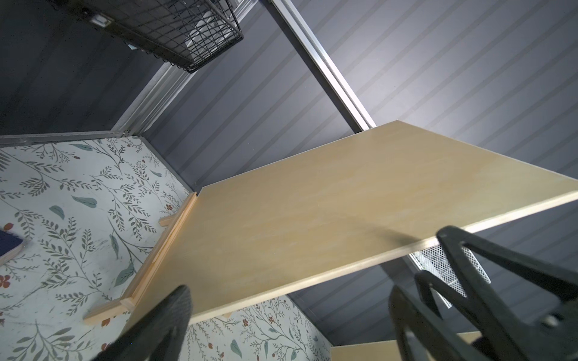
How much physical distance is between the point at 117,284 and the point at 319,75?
53.7 cm

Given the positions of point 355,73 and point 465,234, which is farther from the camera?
point 355,73

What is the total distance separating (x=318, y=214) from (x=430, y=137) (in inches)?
8.92

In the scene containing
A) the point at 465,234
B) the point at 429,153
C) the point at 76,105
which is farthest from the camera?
the point at 76,105

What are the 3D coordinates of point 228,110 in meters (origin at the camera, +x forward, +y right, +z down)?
(0.530, -0.157, -0.172)

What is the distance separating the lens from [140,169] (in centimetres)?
45.2

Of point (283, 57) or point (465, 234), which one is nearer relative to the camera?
point (465, 234)

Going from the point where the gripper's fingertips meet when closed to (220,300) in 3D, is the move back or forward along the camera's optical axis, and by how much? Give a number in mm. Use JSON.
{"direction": "forward", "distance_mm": 93}

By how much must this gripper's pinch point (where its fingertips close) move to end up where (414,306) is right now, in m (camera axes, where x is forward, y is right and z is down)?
(-0.017, 0.048, -0.005)

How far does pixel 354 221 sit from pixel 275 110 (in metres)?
0.383

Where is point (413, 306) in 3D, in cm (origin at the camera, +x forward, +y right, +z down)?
(7.8, 4.8, 4.6)

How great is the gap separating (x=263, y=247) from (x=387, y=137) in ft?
0.956

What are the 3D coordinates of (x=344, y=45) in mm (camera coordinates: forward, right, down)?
(466, 129, -291)

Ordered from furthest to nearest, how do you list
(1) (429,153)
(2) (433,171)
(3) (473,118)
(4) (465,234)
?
(3) (473,118)
(1) (429,153)
(2) (433,171)
(4) (465,234)

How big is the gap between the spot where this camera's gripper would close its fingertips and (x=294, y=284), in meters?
0.092

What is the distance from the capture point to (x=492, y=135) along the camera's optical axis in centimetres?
48.3

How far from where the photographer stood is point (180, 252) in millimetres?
270

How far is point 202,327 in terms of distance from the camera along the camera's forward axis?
0.349 meters

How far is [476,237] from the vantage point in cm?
13.2

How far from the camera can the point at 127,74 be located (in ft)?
1.387

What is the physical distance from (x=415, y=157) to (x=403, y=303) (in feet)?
0.827

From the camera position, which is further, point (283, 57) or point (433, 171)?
point (283, 57)

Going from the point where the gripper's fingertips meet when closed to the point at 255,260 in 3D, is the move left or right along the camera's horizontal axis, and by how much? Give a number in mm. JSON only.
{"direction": "left", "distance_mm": 36}

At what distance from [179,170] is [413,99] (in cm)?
63.6

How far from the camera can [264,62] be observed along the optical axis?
496 millimetres

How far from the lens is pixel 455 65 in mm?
456

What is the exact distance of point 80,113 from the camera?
1.355 feet
